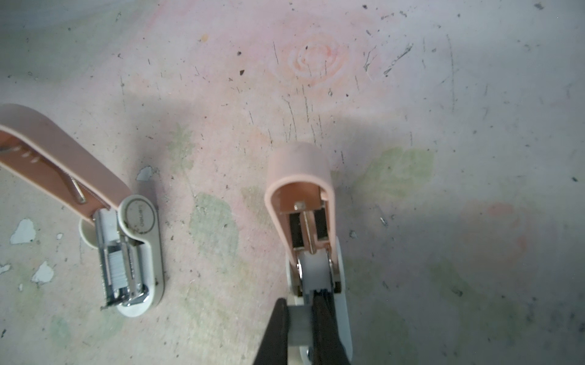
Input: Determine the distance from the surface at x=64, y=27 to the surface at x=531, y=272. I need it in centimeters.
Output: 37 centimeters
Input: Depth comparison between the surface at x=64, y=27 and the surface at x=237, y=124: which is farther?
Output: the surface at x=64, y=27
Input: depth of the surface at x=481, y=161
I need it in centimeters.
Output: 12 centimeters
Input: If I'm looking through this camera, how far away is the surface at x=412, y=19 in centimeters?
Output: 14 centimeters
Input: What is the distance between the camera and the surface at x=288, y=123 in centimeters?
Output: 14 centimeters
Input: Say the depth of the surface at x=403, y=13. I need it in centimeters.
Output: 14 centimeters
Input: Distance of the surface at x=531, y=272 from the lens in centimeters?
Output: 11 centimeters
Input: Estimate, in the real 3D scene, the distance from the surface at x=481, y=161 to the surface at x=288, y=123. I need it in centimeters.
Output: 12 centimeters
